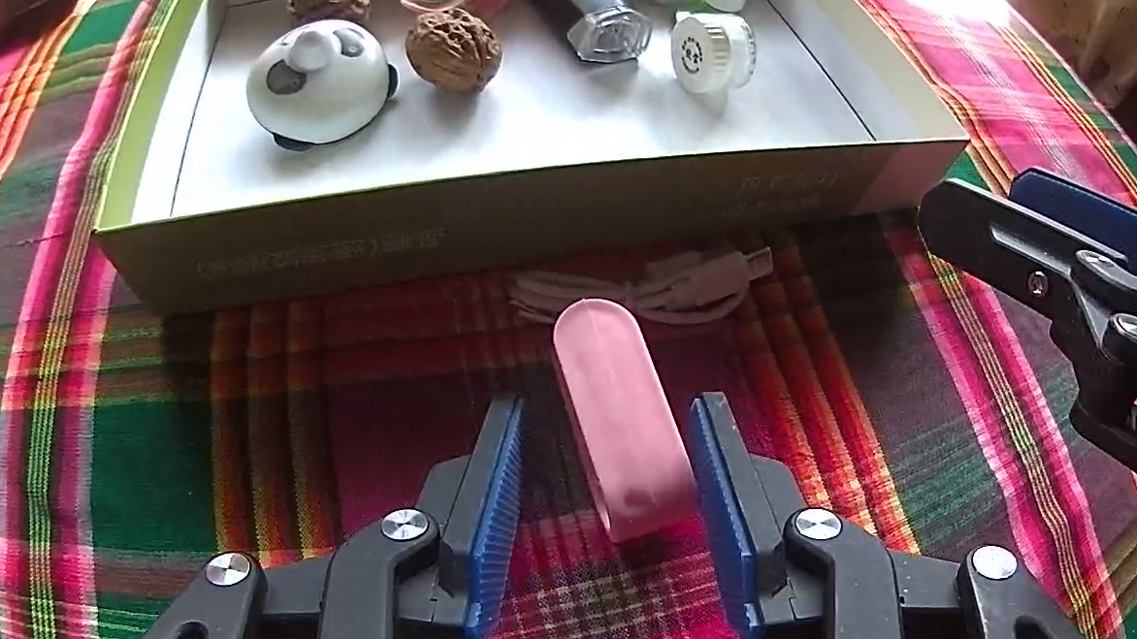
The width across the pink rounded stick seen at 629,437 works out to two centimetres.
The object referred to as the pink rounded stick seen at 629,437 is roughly five centimetres long.
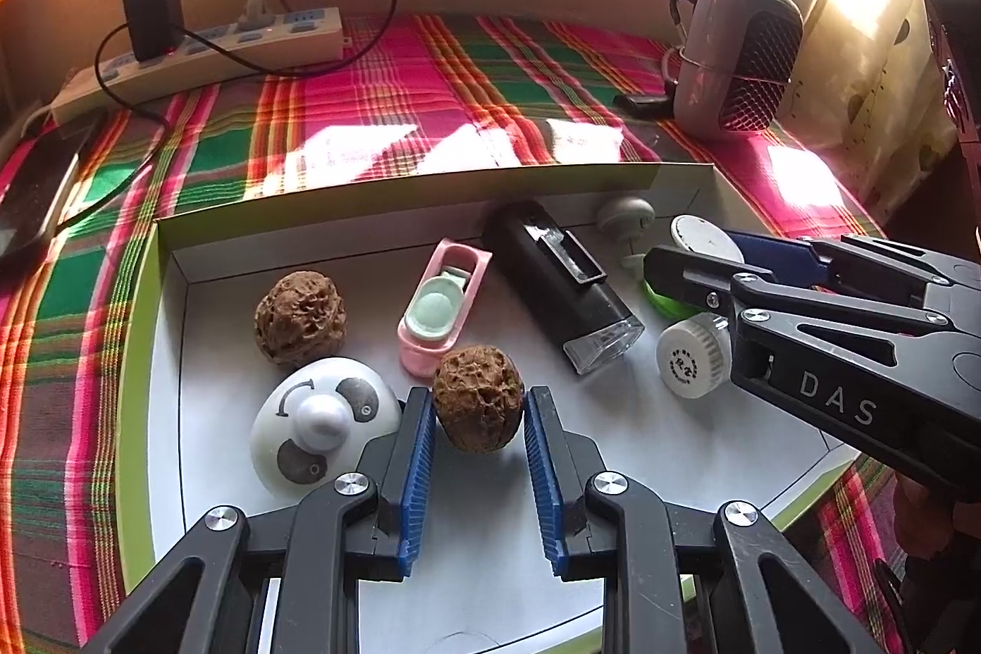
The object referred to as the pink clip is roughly five centimetres long.
